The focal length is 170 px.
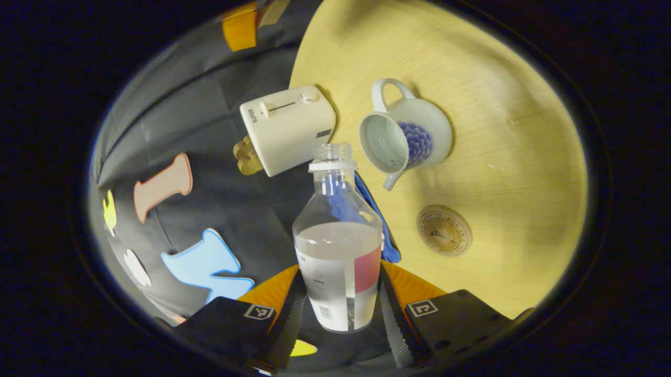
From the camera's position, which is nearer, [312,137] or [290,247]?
[312,137]

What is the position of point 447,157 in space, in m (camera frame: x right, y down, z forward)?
(0.124, -0.044, 0.156)

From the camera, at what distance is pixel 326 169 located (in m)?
0.092

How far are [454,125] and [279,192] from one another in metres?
0.396

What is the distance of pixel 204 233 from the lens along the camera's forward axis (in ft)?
1.088

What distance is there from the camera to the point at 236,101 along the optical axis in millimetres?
314

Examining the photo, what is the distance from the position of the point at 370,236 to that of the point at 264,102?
0.924 feet

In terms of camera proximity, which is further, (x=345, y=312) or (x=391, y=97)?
(x=391, y=97)

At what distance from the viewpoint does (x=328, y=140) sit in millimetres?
348

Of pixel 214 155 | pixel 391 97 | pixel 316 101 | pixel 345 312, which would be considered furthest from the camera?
pixel 214 155

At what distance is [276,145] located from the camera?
26.8cm

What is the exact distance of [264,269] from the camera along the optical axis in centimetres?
38.4

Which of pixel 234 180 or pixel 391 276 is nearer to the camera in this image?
pixel 391 276

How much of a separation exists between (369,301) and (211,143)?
485 millimetres

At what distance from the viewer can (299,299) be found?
87 millimetres

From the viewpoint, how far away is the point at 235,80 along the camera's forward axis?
0.904 feet

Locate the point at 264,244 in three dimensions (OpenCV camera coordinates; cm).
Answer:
(-18.7, 15.5, 38.9)

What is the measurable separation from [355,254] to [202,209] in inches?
17.60

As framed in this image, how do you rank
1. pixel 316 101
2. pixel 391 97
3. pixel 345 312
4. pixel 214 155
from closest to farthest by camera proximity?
pixel 345 312 → pixel 391 97 → pixel 316 101 → pixel 214 155

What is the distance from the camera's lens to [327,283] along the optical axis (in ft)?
0.279

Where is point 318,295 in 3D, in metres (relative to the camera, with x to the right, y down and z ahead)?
(-0.012, 0.077, 0.090)

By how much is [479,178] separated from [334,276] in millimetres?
174
